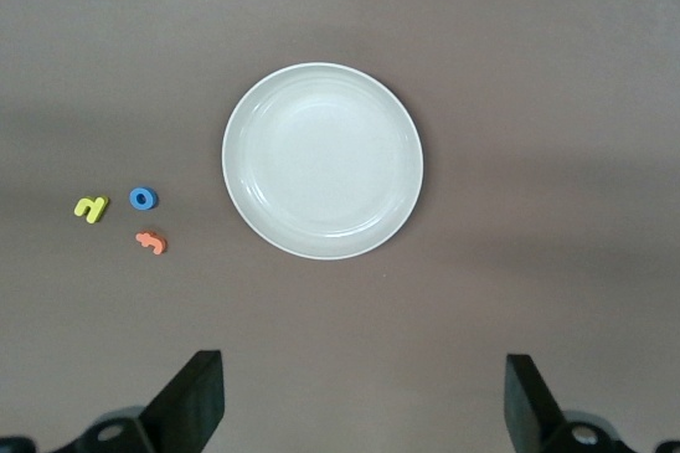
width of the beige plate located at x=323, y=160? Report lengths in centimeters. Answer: 19.9cm.
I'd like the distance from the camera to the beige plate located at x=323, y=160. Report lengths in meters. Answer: 0.489m.
